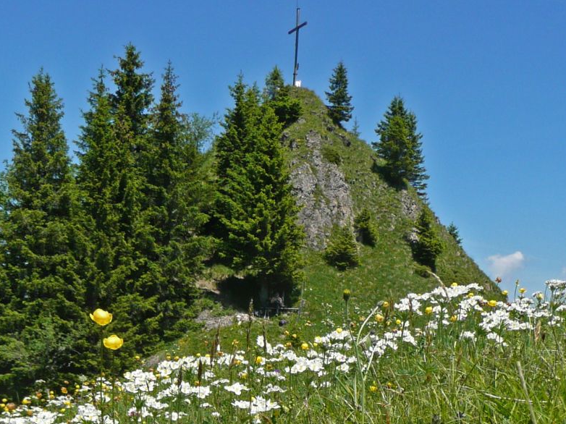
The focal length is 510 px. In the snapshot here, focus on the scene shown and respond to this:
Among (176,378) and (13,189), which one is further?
(13,189)

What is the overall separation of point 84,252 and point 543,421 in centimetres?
2608

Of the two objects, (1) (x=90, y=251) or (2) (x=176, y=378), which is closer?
(2) (x=176, y=378)

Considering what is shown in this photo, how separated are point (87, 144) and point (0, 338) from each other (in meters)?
12.1

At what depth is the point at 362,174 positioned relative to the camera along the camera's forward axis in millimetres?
49772

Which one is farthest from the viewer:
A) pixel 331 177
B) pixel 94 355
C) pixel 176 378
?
pixel 331 177

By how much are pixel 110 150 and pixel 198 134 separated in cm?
2088

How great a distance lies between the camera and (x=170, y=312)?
2739cm

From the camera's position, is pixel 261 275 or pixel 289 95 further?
pixel 289 95

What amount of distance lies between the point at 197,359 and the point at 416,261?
38.6m

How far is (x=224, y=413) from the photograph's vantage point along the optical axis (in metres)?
4.46

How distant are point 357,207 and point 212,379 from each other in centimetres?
4177

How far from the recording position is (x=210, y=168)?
129 ft

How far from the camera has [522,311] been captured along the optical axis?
16.5 feet

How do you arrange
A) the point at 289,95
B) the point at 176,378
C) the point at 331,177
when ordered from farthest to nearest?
the point at 289,95, the point at 331,177, the point at 176,378

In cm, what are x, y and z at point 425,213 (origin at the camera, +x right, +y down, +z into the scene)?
(1179, 15, 4237)

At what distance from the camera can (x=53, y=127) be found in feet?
98.1

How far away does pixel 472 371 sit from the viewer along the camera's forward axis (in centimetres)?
250

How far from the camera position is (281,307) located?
30961 millimetres

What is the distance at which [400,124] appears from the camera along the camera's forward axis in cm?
5123

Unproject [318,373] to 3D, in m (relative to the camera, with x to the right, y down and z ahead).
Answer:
(0.34, 1.53, 4.85)

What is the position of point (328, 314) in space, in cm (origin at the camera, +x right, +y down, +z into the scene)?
(273, 618, 3090)

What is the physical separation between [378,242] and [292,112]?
1661 cm
